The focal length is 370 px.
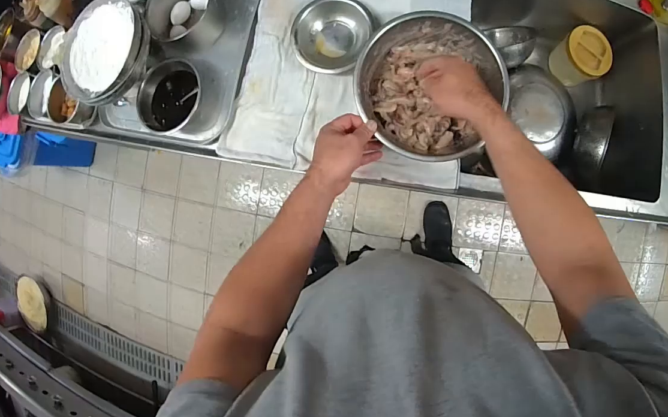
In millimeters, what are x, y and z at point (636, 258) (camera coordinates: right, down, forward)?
(1630, 336, 1511)

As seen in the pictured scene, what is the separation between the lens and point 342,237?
1601 mm

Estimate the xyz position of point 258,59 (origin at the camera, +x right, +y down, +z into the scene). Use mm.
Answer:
(-156, -291, 682)

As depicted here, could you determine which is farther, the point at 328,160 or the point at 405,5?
the point at 405,5

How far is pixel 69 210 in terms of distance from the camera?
198.8 cm

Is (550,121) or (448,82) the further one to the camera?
(550,121)

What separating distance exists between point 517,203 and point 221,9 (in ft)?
2.278

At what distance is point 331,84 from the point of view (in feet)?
2.172

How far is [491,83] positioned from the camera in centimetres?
57.3

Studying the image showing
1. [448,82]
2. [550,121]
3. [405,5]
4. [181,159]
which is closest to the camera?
[448,82]

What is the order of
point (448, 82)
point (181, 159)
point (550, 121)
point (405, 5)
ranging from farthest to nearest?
1. point (181, 159)
2. point (550, 121)
3. point (405, 5)
4. point (448, 82)

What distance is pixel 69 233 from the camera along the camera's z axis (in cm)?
199.5

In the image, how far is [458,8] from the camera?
0.617 meters

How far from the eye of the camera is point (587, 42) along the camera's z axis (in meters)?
0.742

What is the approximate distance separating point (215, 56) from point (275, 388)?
65.2cm

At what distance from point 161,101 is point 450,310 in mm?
671

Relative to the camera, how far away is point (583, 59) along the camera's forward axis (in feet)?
2.457

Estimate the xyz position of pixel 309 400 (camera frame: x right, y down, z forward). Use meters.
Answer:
(-0.021, 0.142, 0.245)

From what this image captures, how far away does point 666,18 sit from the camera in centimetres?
55.3

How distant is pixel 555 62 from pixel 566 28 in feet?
0.395

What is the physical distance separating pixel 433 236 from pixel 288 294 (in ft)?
3.782

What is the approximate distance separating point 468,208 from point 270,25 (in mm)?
1181
